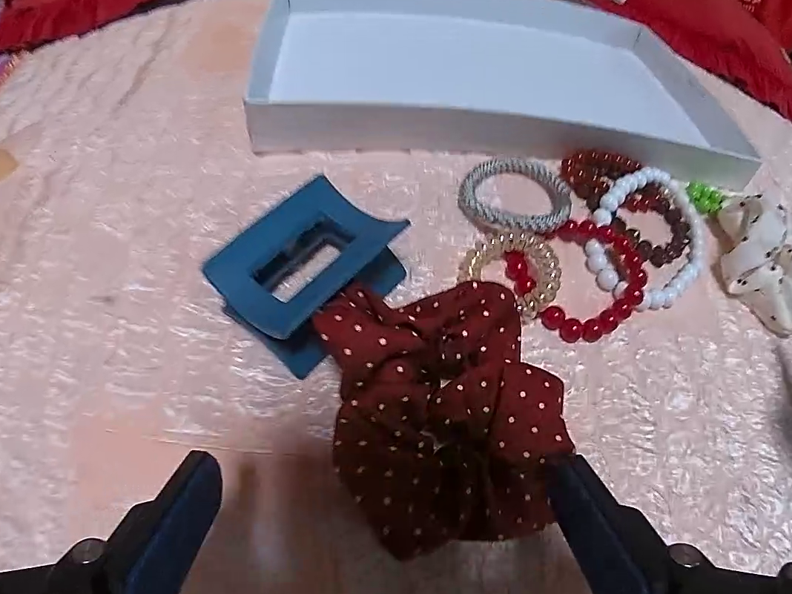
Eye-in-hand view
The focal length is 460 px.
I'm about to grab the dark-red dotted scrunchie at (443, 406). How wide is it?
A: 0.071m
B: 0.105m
A
